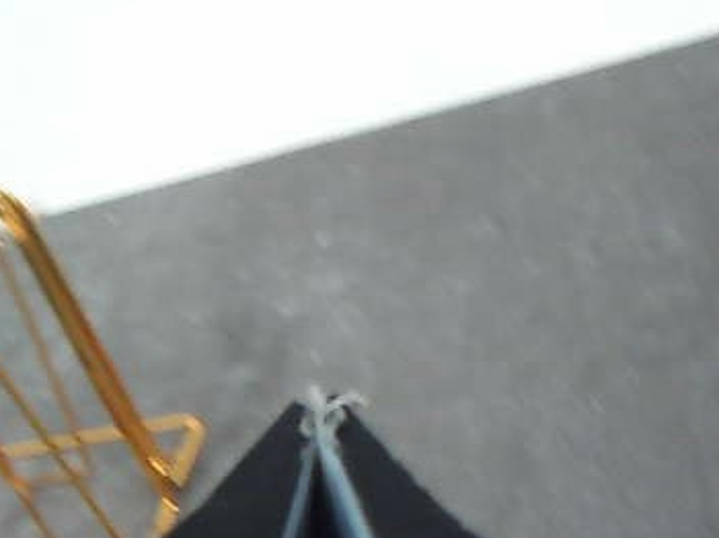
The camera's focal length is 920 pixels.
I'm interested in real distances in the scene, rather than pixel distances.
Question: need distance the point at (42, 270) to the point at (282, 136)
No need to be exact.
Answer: Around 45 cm.

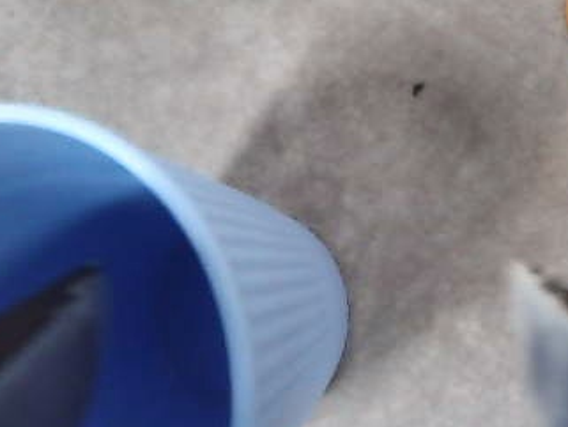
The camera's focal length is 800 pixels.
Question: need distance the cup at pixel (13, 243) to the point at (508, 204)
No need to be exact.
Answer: Around 11 cm.

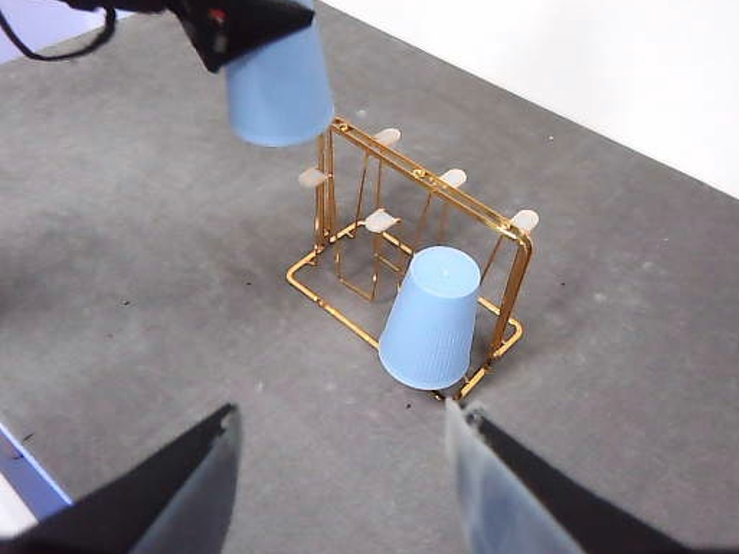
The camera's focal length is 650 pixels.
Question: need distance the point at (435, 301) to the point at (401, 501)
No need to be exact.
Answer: Around 17 cm.

